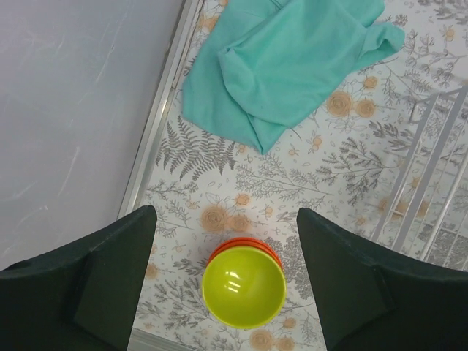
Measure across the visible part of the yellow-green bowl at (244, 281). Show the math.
Actual span ≈ 11.0 cm
Edge pixels: (202, 287), (285, 287)
Span in pixels = 285 − 202 = 83 px
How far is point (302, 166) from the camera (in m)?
0.449
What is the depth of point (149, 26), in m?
0.389
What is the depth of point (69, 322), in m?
0.071
